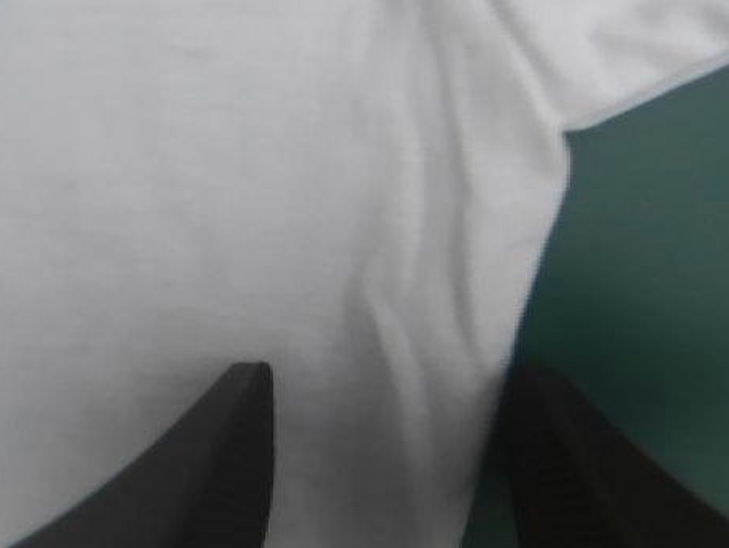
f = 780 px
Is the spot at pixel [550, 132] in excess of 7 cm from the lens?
Yes
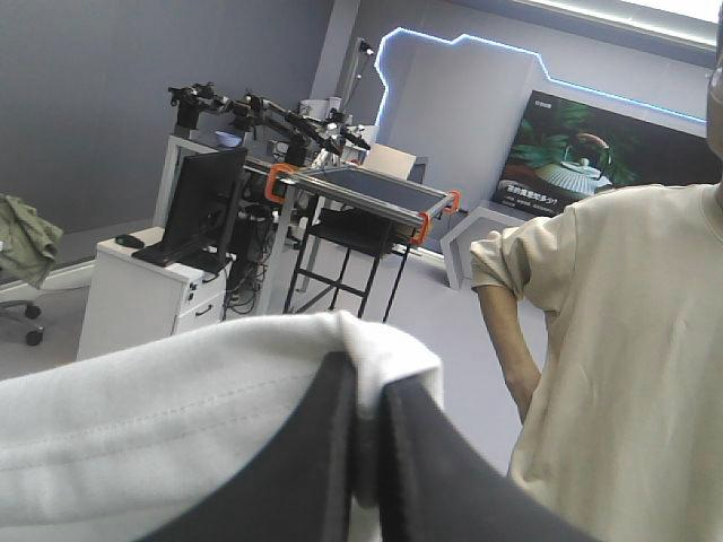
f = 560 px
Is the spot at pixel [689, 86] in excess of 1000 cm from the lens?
No
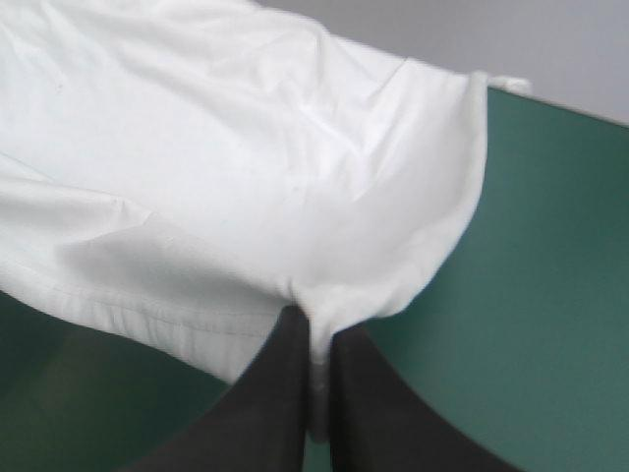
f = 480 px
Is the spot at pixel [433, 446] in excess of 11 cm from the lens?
No
